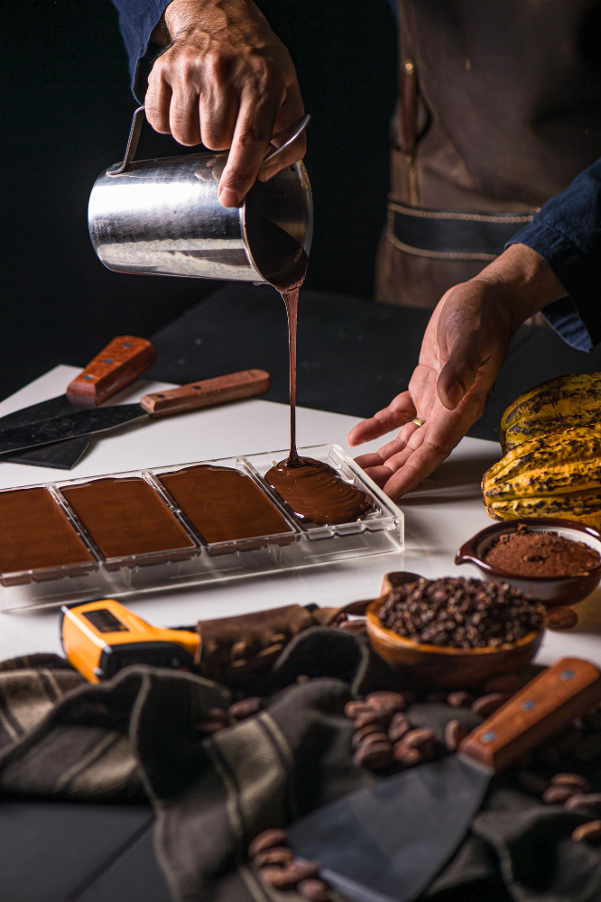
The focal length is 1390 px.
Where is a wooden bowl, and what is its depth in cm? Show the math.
Location: (447, 657)
Edges: (369, 640), (526, 666)
Size in pixels = √((526 − 369)² + (666 − 640)²) = 159 px
True size ≈ 8.5 cm
Distance from the camera = focal length × true size ÷ size in pixels = 1390 × 8.5 ÷ 159 = 74.3 cm
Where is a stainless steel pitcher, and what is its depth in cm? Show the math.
Location: (198, 220)
Edges: (89, 204), (311, 236)
Size in pixels = √((311 − 89)² + (236 − 204)²) = 224 px
True size ≈ 14.8 cm
Distance from the camera = focal length × true size ÷ size in pixels = 1390 × 14.8 ÷ 224 = 91.8 cm
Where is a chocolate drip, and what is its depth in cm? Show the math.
Location: (292, 324)
Edges: (292, 288), (292, 464)
Size in pixels = 464 − 288 = 176 px
True size ≈ 12.0 cm
Distance from the camera = focal length × true size ÷ size in pixels = 1390 × 12.0 ÷ 176 = 94.8 cm
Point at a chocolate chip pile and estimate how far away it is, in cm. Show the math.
Location: (459, 612)
Edges: (380, 609), (542, 616)
Size in pixels = √((542 − 380)² + (616 − 609)²) = 162 px
True size ≈ 8.9 cm
Distance from the camera = focal length × true size ÷ size in pixels = 1390 × 8.9 ÷ 162 = 76.4 cm
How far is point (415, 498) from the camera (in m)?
0.99
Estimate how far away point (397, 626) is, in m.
0.76
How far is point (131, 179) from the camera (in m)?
0.94
